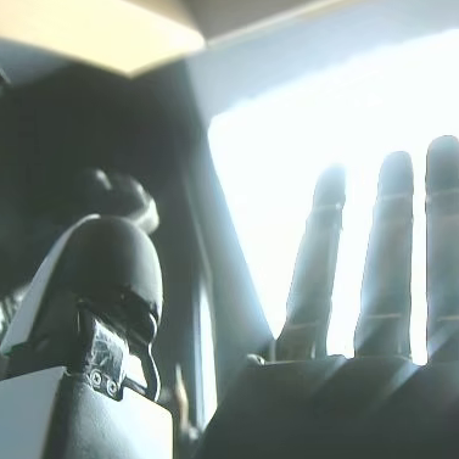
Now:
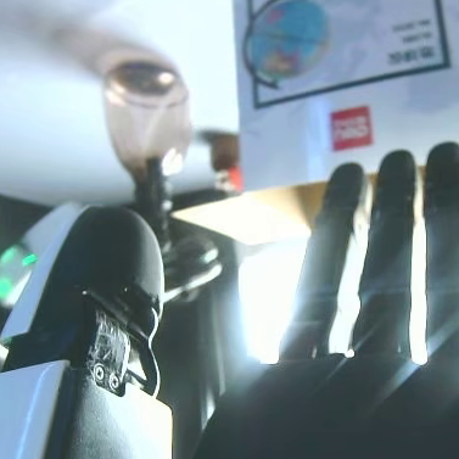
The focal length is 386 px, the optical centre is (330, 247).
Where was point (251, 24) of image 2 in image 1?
out of view
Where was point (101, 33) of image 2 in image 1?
out of view
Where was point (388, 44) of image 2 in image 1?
out of view
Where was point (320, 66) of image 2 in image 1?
out of view
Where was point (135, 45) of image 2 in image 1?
out of view
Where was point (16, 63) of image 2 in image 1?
out of view
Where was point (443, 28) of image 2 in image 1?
out of view
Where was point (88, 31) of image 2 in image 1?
out of view
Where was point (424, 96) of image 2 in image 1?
out of view
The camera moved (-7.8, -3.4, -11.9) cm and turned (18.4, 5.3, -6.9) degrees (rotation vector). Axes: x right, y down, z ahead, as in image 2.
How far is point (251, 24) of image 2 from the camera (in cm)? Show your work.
In image 1: out of view, so can't triangulate
Estimated depth ≈ 26.7 cm
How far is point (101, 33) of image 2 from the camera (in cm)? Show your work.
In image 1: out of view, so can't triangulate
Estimated depth ≈ 34.6 cm
